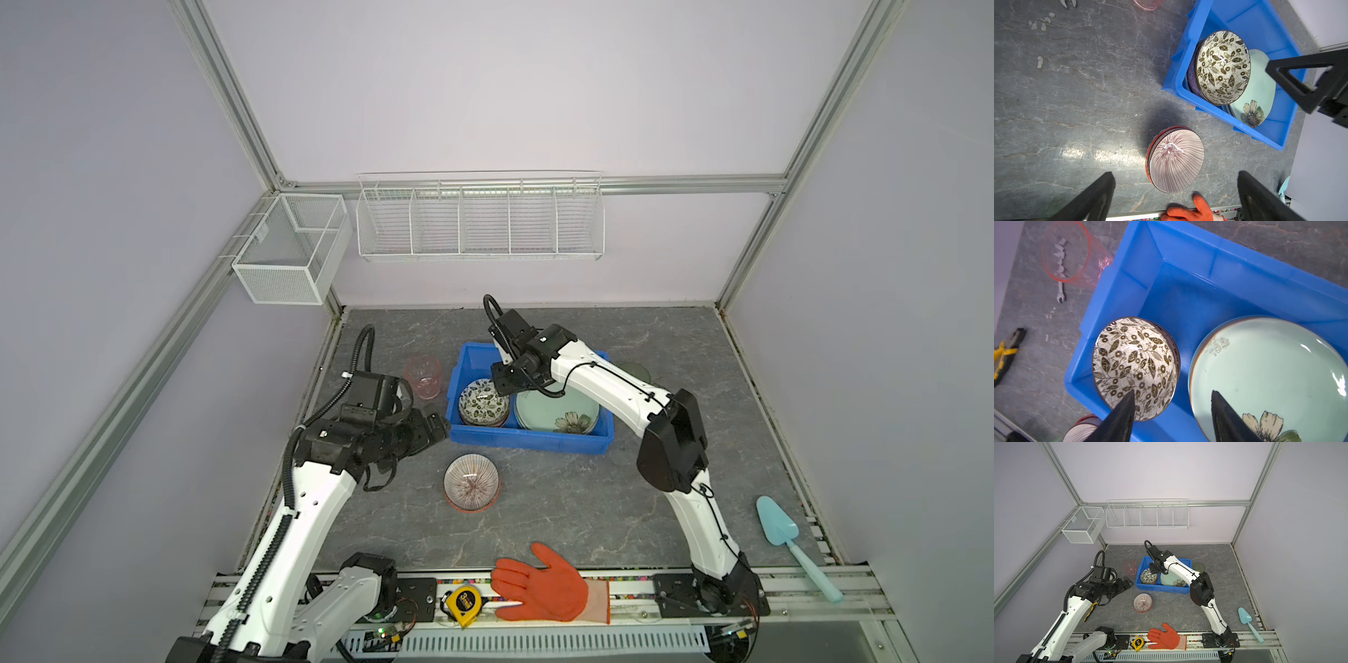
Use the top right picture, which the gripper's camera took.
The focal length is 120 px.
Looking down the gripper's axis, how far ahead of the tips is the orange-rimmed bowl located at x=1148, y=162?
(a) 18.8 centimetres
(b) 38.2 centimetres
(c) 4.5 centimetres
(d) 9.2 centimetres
d

